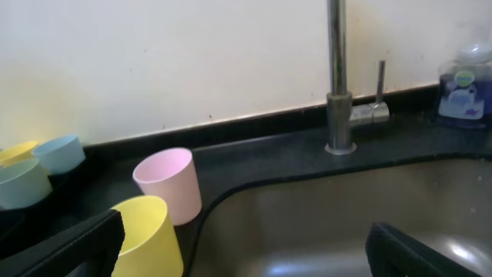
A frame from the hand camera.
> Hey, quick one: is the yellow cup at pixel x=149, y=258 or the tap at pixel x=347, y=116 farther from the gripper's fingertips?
the tap
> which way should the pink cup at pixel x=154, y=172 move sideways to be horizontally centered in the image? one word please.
right
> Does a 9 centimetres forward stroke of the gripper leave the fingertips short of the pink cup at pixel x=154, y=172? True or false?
true
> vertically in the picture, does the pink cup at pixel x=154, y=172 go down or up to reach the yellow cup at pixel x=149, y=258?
down
